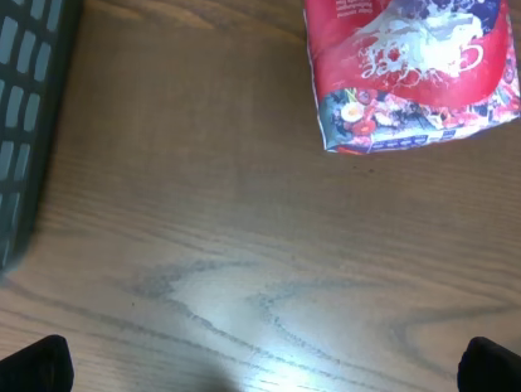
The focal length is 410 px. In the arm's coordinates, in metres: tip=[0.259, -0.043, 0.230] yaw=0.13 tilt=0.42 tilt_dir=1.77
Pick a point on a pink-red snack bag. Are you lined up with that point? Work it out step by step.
Pink-red snack bag: pixel (414, 57)
Going straight down, the gripper lands at: (270, 246)
Error right in the image ~ 0.093 m
Error up in the image ~ 0.131 m
Image right, in the arm's axes = (cos(yaw), sin(yaw)) = (cos(0.13), sin(0.13)) = (0.992, 0.130)
Image up, in the arm's axes = (-sin(yaw), cos(yaw)) = (-0.130, 0.992)
Move = error right * image right + error up * image up = 0.093 * (0.992, 0.130) + 0.131 * (-0.130, 0.992) = (0.075, 0.142) m
Goal = tip + move = (0.259, -0.043) + (0.075, 0.142) = (0.334, 0.099) m
Length of the move = sqrt(0.075**2 + 0.142**2) = 0.161 m
Lined up (within 0.02 m)? 0.161 >= 0.02, so no
